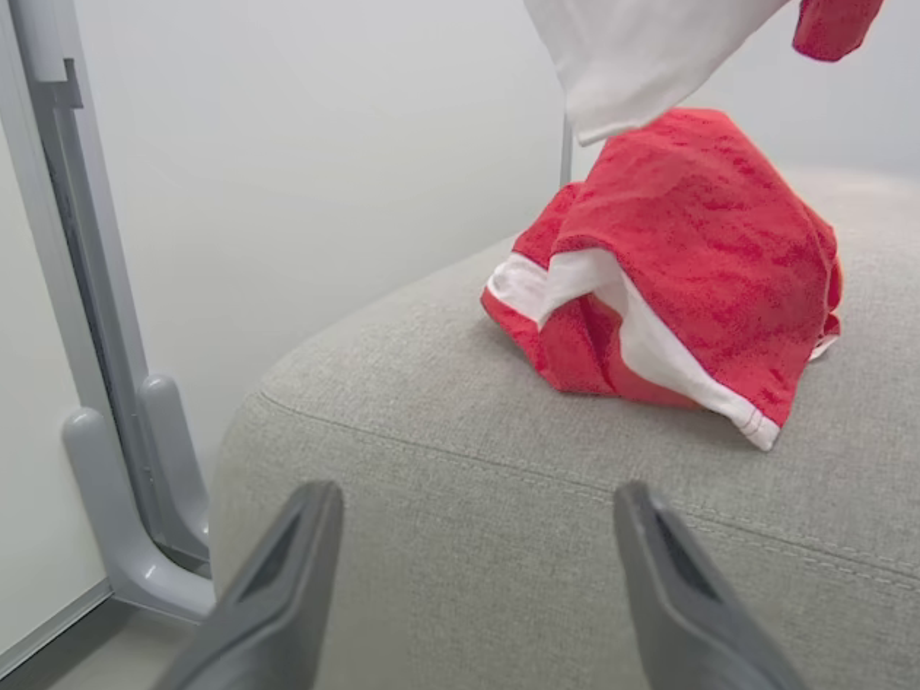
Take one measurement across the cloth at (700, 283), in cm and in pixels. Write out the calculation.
Real span ~ 12.5 cm
Endpoints: (594, 392), (791, 191)
Span in the image = sqrt((791 - 594)**2 + (392 - 191)**2) = 281 px
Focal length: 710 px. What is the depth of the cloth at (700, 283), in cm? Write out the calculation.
Depth = focal length * real span / span in the image = 710 * 12.5 / 281 = 31.6 cm
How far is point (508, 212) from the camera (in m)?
1.270
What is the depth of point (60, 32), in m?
0.508
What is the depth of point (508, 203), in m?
1.261
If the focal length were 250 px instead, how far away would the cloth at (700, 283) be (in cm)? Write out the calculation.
Depth = focal length * real span / span in the image = 250 * 12.5 / 281 = 11.1 cm
